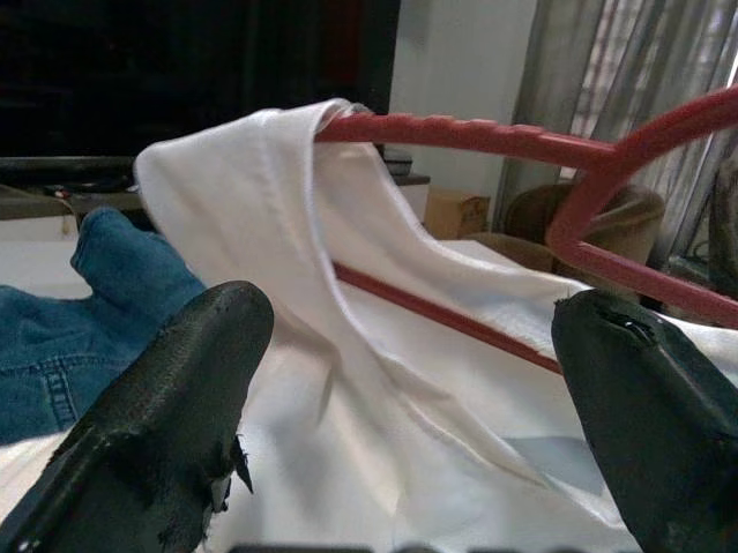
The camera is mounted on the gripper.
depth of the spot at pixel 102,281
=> 0.36 m
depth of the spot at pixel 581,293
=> 0.09 m
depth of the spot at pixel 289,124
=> 0.12 m
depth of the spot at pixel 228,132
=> 0.13 m
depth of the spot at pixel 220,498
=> 0.08 m
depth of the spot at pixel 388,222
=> 0.14 m
